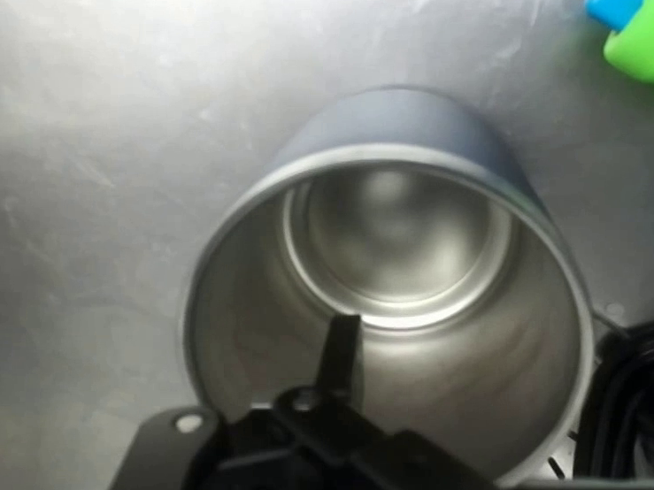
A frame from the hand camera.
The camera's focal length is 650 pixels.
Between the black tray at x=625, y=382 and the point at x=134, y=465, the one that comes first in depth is the point at x=134, y=465.
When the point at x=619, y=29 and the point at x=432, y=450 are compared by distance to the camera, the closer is the point at x=432, y=450.
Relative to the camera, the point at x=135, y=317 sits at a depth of 10.1 inches.
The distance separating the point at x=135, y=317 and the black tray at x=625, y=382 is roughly 7.2 inches.
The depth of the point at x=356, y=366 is 5.2 inches.
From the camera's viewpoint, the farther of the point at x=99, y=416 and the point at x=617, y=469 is the point at x=99, y=416.
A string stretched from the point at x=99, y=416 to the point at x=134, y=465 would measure 7.3 inches.
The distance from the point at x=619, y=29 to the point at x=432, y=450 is 4.8 inches.
